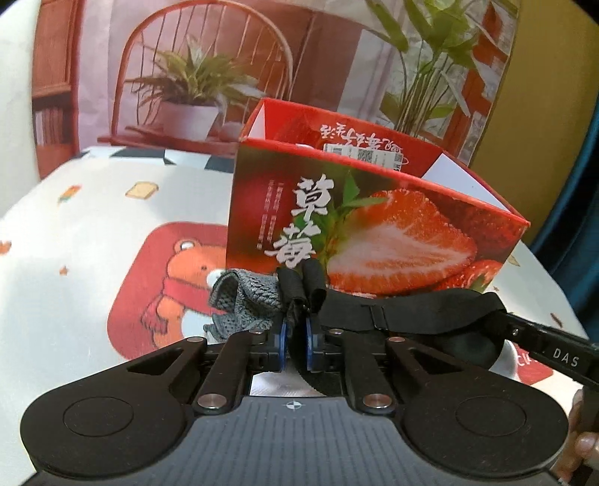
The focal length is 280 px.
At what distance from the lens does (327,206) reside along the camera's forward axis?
20.2cm

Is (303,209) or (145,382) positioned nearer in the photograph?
(145,382)

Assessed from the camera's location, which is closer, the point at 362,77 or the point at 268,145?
the point at 268,145

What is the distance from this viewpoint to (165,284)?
21.9 centimetres

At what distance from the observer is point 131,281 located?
0.21 metres

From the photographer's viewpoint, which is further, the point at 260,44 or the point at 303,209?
the point at 260,44

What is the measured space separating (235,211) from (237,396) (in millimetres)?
159

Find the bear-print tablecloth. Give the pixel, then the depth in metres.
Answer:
(112, 232), 0.249 metres

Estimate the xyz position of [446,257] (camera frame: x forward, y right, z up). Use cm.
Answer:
(23.6, 14.3, -0.6)

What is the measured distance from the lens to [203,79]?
0.47m

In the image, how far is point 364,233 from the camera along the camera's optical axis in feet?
0.71

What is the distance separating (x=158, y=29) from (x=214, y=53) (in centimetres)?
14.4

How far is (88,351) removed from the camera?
150mm

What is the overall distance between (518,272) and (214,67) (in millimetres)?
712

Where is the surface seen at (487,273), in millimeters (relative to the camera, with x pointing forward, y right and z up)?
(255, 212, -25)

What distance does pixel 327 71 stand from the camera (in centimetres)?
48.2

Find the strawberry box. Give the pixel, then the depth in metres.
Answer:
(374, 232), 0.217 metres

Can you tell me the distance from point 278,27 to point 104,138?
47.6cm

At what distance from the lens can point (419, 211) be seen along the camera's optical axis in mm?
205

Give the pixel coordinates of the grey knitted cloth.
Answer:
(243, 299)
